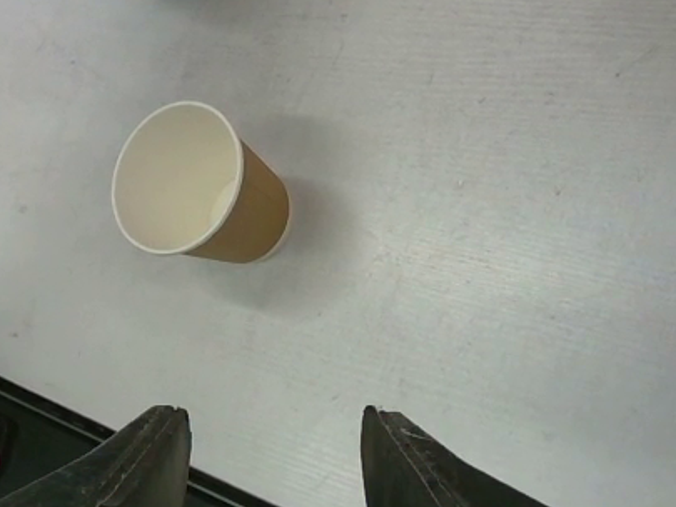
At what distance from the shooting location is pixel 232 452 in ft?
1.358

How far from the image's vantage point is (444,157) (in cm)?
40.0

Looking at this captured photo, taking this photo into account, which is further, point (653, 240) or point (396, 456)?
point (653, 240)

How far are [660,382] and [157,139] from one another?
300 mm

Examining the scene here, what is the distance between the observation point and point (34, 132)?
54.8 centimetres

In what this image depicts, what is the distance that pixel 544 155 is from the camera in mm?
378

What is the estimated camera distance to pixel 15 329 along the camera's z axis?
51.3 cm

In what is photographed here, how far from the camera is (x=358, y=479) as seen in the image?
1.244 feet

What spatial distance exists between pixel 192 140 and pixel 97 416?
218mm

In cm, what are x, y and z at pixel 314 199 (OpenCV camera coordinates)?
(-1.6, -3.4, 42.8)

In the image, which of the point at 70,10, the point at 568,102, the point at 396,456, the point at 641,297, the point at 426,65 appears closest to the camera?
the point at 396,456

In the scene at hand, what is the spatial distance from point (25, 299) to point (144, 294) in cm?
12.4

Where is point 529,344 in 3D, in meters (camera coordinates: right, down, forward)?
(0.102, 0.049, 0.359)

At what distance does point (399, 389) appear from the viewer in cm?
38.1

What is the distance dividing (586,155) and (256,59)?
0.231m

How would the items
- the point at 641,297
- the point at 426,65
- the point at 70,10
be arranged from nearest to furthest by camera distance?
the point at 641,297
the point at 426,65
the point at 70,10

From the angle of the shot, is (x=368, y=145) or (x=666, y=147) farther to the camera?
(x=368, y=145)

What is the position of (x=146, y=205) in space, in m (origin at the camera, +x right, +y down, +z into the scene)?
(-0.116, -0.029, 0.391)

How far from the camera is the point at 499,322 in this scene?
0.368 m

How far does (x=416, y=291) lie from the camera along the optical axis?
39.0 cm

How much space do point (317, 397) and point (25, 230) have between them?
0.985 ft

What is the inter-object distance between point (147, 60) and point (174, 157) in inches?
5.87

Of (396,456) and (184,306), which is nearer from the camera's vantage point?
(396,456)
